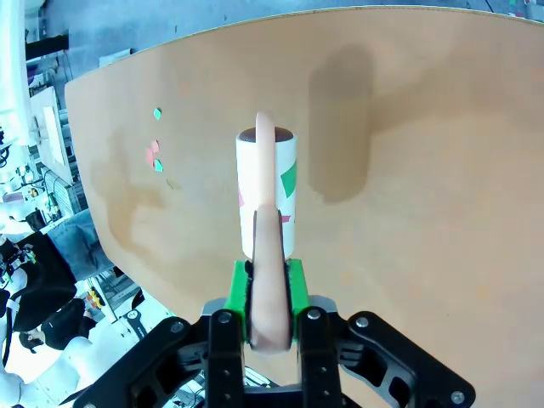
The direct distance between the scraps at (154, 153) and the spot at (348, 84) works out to 0.357 metres.
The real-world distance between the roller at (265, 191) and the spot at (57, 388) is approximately 0.989 metres.
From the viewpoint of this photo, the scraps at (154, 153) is 0.484 metres away.
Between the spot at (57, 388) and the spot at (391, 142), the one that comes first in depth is the spot at (391, 142).
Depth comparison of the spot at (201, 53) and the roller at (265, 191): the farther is the spot at (201, 53).
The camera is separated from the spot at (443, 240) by 0.236 metres.
